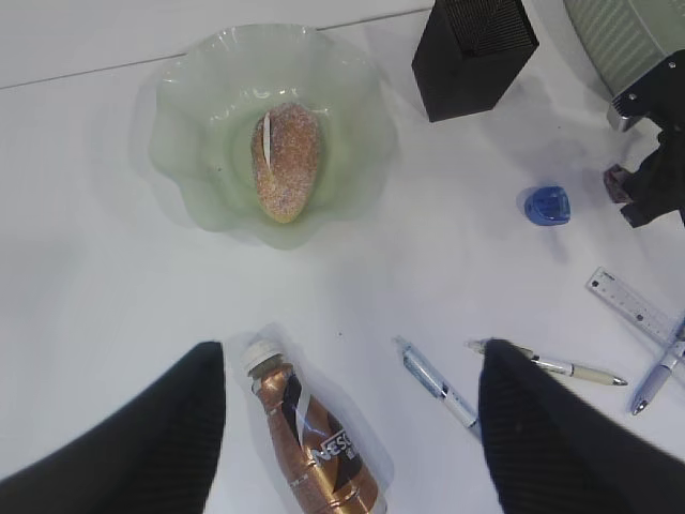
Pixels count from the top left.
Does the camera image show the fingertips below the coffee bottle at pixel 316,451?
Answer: no
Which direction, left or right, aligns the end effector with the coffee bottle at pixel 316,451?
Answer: left
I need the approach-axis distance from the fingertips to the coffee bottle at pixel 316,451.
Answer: 20.9 cm
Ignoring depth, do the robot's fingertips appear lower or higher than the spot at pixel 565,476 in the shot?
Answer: higher
